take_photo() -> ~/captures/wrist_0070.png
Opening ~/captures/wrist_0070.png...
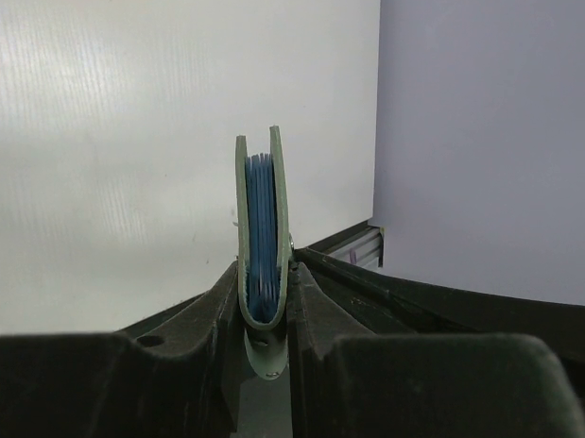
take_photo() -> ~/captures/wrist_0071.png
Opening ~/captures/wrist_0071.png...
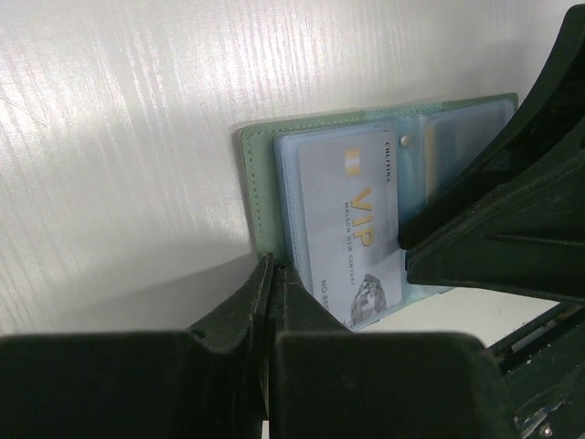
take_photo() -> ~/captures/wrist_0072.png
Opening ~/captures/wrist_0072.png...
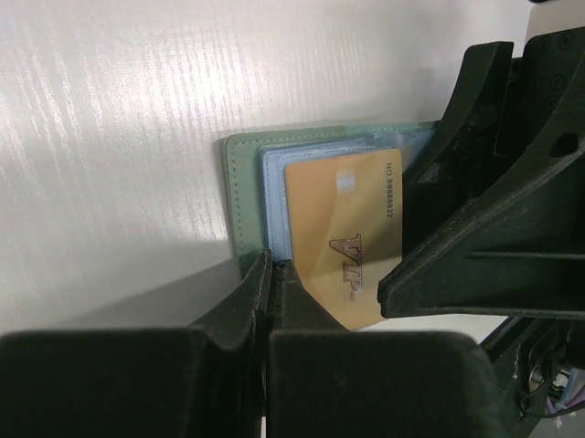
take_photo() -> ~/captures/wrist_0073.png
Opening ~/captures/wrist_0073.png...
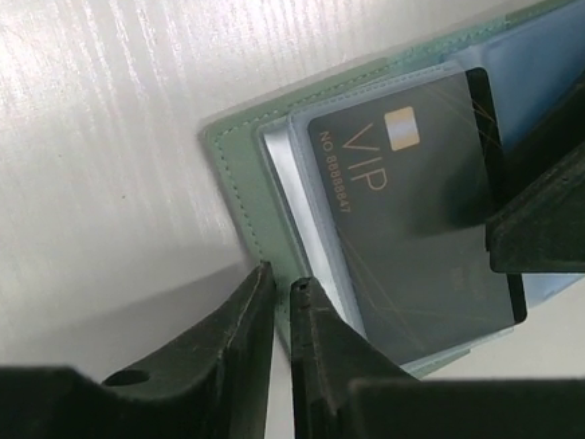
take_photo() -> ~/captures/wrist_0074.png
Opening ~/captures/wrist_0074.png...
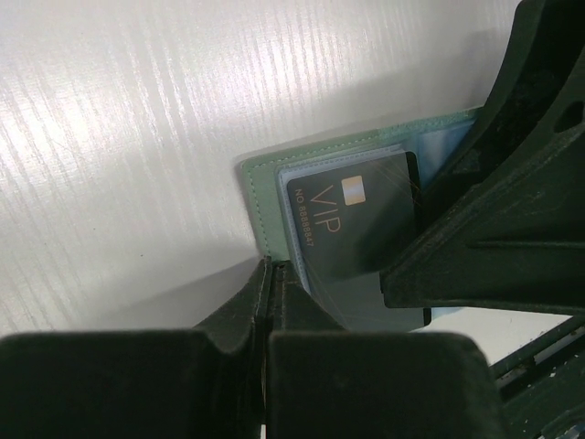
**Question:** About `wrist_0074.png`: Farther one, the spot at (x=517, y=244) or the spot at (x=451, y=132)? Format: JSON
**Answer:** {"result": "spot at (x=451, y=132)"}

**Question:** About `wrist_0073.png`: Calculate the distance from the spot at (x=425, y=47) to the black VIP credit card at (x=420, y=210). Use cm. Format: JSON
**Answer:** {"result_cm": 5.1}

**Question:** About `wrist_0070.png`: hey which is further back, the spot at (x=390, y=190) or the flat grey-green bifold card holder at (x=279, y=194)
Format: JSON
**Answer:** {"result": "spot at (x=390, y=190)"}

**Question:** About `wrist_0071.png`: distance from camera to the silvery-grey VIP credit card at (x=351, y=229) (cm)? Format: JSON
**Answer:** {"result_cm": 15.7}

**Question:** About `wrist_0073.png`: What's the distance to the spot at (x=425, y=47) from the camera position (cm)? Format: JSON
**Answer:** {"result_cm": 16.2}

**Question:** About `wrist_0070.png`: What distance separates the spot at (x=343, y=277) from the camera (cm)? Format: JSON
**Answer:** {"result_cm": 15.8}

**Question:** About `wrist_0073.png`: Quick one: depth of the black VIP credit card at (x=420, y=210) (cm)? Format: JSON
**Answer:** {"result_cm": 15.9}

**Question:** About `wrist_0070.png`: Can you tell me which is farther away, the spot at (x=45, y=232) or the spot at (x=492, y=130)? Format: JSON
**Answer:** {"result": "spot at (x=492, y=130)"}

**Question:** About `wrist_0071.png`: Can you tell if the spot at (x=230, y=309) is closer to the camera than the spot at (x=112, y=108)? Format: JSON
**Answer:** {"result": true}

